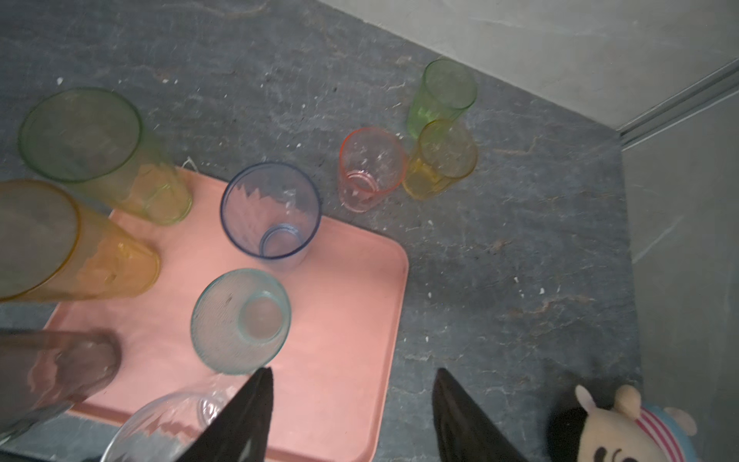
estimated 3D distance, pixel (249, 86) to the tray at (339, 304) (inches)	13.8
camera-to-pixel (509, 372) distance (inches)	14.5
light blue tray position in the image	can't see any light blue tray
